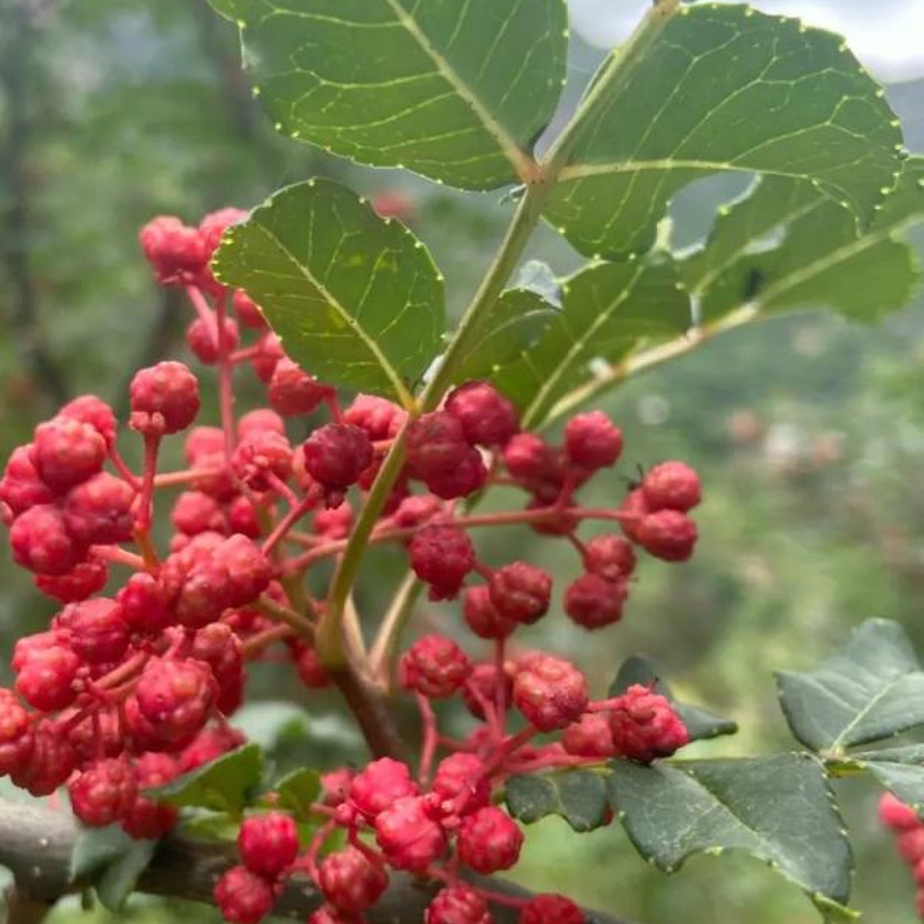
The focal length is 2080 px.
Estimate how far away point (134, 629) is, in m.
0.182
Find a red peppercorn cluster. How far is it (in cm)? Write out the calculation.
Location: (269, 602)
Endpoints: (3, 475), (648, 760)
Size in the image = √((648 − 3)² + (760 − 475)²) = 705 px
Real size ≈ 6.3 cm
Distance from the camera = focal length × real size ÷ size in the image = 2080 × 6.3 ÷ 705 = 18.6 cm
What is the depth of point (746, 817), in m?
0.166
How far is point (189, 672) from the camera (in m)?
0.177
